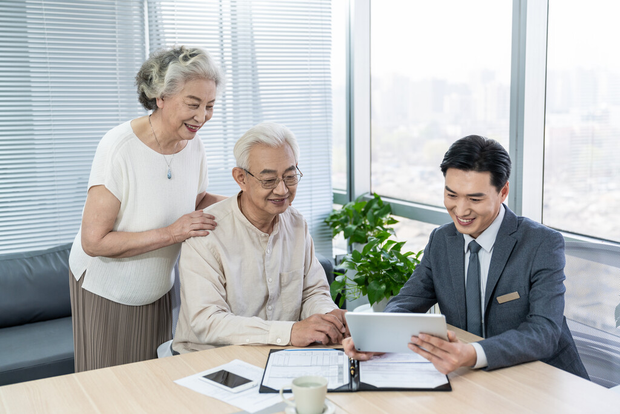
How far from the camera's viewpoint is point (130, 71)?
11.3 ft

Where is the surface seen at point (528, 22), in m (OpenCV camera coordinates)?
(1.04, -0.87, 2.64)

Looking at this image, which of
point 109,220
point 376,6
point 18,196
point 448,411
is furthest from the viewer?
point 376,6

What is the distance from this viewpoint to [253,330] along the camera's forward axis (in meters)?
1.78

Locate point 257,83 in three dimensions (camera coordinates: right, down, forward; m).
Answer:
(-0.36, -0.84, 3.79)

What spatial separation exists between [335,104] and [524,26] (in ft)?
5.54

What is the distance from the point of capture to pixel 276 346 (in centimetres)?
179

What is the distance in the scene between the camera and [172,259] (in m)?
2.29

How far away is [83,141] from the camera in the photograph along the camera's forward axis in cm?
336

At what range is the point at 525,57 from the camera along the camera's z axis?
266cm

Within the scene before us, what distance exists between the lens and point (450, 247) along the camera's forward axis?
6.30ft

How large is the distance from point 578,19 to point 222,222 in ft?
5.91

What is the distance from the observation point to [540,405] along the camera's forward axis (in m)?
1.34

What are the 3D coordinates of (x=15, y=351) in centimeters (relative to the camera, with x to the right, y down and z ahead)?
(-148, 73, 279)

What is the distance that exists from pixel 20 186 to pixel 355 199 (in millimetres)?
2230

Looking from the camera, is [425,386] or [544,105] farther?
[544,105]

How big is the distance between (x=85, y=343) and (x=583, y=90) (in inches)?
94.8

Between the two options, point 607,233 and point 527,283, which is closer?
point 527,283

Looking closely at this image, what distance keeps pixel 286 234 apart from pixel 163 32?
1.97 m

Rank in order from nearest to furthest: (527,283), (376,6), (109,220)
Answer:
1. (527,283)
2. (109,220)
3. (376,6)

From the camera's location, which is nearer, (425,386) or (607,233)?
(425,386)

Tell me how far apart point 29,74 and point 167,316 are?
1.77 m

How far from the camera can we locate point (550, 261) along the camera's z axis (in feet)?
5.61
